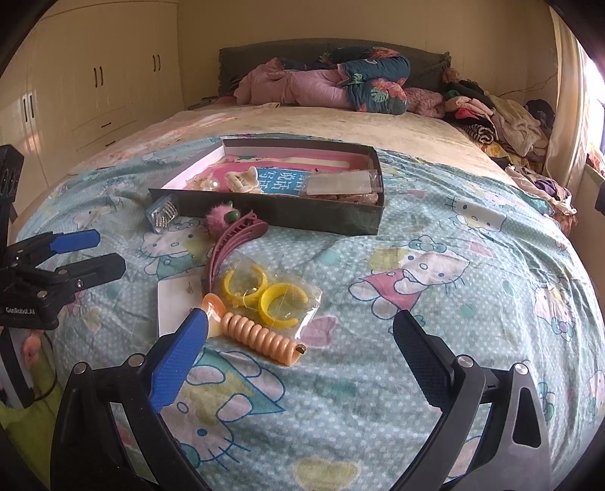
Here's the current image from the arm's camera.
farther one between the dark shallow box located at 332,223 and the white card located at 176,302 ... The dark shallow box.
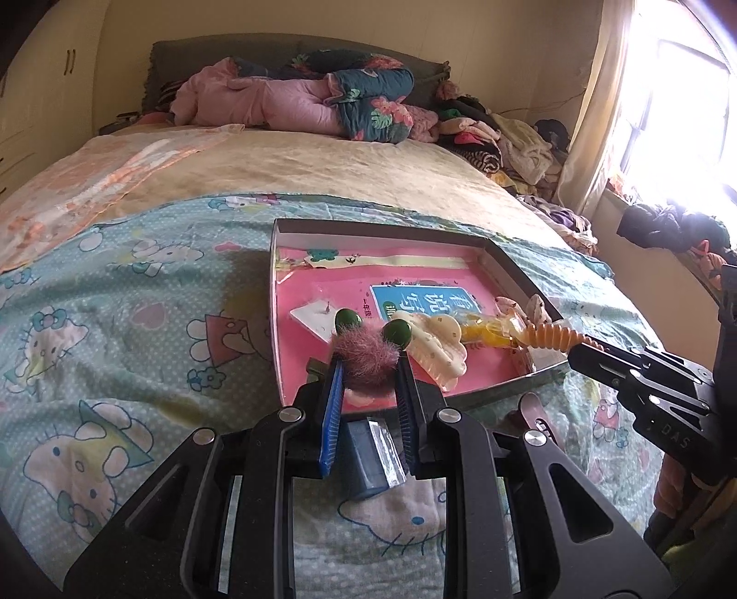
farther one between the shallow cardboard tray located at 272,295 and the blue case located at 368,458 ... The shallow cardboard tray.
